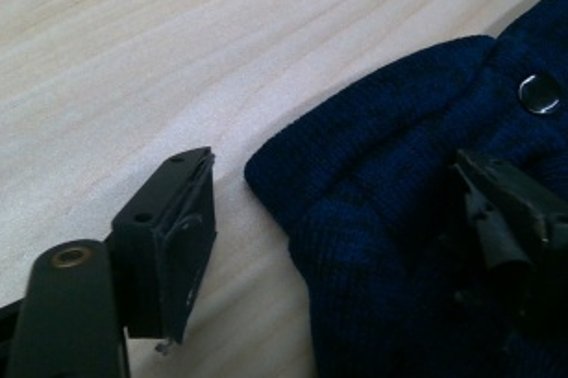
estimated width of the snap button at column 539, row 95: 1.1 centimetres.
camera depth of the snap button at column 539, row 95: 10.3 centimetres.
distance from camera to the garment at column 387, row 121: 9.6 centimetres.
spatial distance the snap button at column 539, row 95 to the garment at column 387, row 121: 4.2 centimetres.
